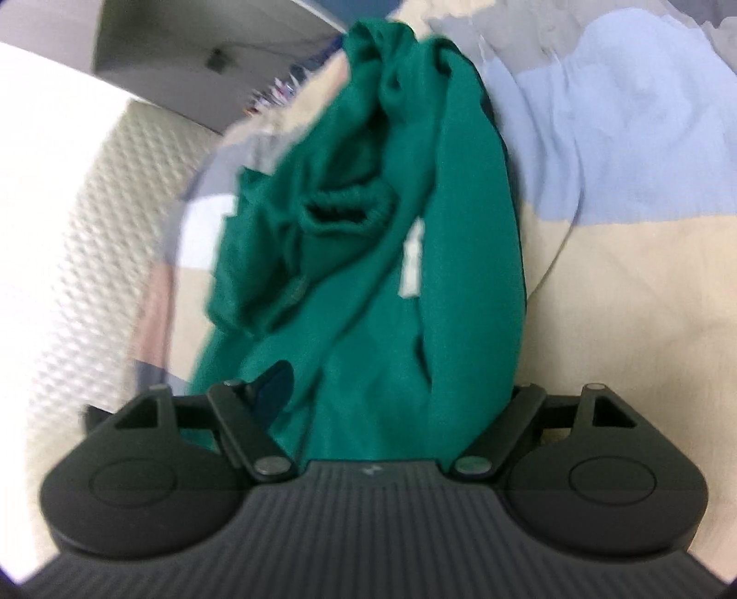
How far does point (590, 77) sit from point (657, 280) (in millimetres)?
152

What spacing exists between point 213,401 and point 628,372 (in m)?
0.17

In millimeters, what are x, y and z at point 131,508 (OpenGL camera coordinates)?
(-38, -36, -34)

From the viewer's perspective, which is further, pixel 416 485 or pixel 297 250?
pixel 297 250

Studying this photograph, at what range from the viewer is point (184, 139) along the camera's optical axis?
38.59 inches

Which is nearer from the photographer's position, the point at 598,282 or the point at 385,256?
the point at 598,282

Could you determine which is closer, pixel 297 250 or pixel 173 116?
pixel 297 250

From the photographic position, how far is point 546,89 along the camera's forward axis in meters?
0.20

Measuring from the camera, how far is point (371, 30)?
337 millimetres

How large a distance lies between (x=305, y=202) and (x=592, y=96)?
0.787ft

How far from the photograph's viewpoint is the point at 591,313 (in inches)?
5.75

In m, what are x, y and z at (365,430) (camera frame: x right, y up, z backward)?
(-0.004, -0.105, -0.224)

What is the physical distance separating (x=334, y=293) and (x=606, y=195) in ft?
0.75

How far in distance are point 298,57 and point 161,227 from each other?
0.89m

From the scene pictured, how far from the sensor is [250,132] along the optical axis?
29.15 inches

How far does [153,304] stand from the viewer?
0.68 meters

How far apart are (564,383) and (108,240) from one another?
3.569 ft

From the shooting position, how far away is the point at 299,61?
3.923ft

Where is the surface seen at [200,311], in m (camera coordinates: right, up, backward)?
(-0.351, -0.062, -0.640)

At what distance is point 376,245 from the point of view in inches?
11.22

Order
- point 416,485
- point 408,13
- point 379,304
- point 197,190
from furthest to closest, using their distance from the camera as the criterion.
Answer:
point 197,190, point 408,13, point 379,304, point 416,485

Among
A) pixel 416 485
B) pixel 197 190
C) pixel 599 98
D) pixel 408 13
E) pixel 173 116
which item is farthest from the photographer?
pixel 173 116

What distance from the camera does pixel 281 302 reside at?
32.4 cm
